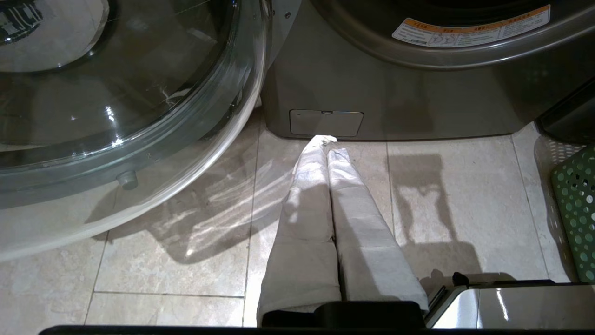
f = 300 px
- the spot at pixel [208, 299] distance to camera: 67 cm
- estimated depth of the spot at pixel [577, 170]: 67 cm
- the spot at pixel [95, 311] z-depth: 66 cm
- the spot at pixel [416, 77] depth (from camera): 56 cm
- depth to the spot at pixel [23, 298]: 67 cm
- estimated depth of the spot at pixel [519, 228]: 71 cm
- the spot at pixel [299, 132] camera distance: 76 cm
